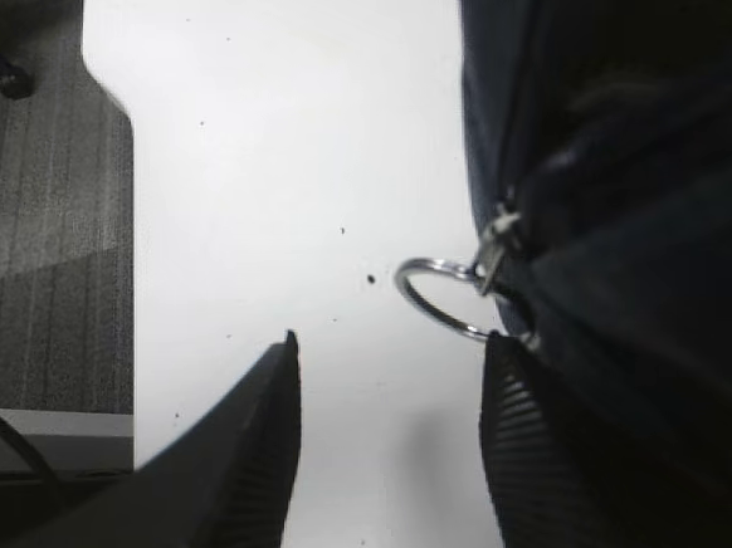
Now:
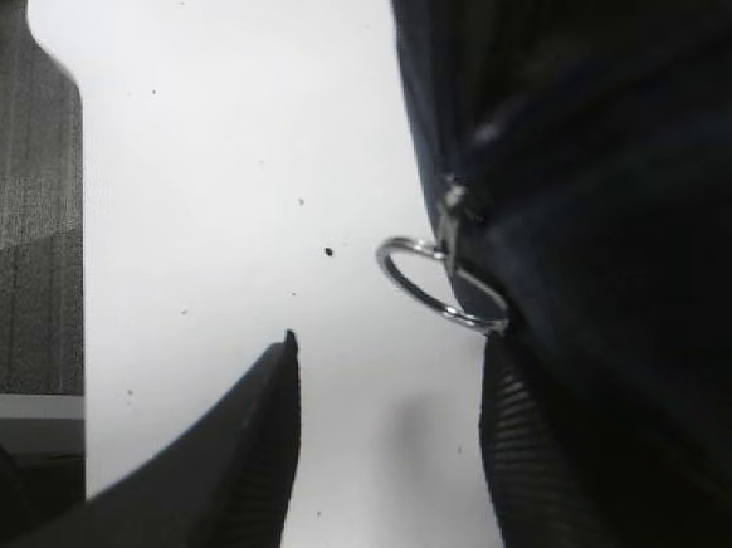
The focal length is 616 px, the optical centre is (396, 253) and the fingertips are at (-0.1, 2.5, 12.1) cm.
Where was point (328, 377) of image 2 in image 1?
[354, 397]
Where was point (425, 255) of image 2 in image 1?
[447, 275]
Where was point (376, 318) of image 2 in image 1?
[411, 343]
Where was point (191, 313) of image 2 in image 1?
[235, 338]
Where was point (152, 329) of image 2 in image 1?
[197, 353]
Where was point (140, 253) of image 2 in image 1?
[185, 277]
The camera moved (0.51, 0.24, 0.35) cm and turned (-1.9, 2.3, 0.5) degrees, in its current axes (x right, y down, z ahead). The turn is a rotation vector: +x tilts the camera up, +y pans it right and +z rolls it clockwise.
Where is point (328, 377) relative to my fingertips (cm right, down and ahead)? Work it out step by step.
Match in image 1: (354, 397)
Lens distortion: small
Without the rotation = (354, 397) rotated by (1.9, -2.3, -0.5) degrees = (331, 377)
Shift in x = 331 - 328 = 3 px, too small to triangulate
Estimated depth: about 19.1 cm
Right of the camera = (x - centre x) * depth / focal length = (328 - 396) * 19.1 / 616 = -2.1 cm
Down from the camera = (y - centre y) * depth / focal length = (377 - 253) * 19.1 / 616 = 3.8 cm
Offset = (right, down, depth) - fingertips = (-2.1, 3.8, 19.1) - (-0.1, 2.5, 12.1) = (-2.0, 1.3, 7.0) cm
Would the fingertips close on that exact spot? no
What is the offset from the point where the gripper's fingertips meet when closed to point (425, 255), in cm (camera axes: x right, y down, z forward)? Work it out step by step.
Match in image 1: (447, 275)
Lens distortion: small
Without the rotation = (447, 275) rotated by (1.9, -2.3, -0.5) degrees = (422, 254)
Shift in x = 422 - 425 = -3 px, too small to triangulate
Estimated depth: about 19.7 cm
Right of the camera = (x - centre x) * depth / focal length = (425 - 396) * 19.7 / 616 = 0.9 cm
Down from the camera = (y - centre y) * depth / focal length = (255 - 253) * 19.7 / 616 = 0.1 cm
Offset = (right, down, depth) - fingertips = (0.9, 0.1, 19.7) - (-0.1, 2.5, 12.1) = (1.0, -2.4, 7.6) cm
Would the fingertips close on that exact spot? no
